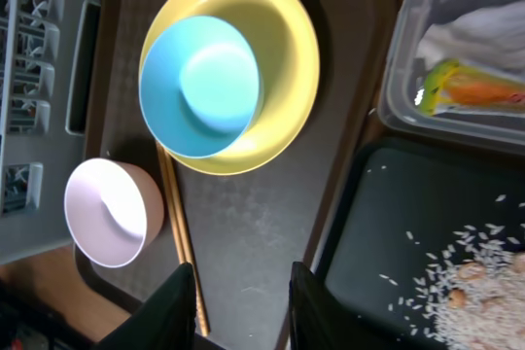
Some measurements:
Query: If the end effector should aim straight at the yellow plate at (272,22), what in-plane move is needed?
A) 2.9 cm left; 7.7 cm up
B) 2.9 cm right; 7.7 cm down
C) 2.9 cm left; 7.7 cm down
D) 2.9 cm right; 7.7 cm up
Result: D
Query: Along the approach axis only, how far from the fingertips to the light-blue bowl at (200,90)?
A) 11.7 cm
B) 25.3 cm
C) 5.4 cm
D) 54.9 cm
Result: B
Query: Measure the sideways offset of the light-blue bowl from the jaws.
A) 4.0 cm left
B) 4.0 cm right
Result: A
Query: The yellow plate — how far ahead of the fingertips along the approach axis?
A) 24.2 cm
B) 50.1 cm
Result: A
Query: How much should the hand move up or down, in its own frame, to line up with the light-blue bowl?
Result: 1.5 cm up.
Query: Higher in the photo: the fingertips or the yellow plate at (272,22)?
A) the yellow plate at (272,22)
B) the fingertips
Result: A
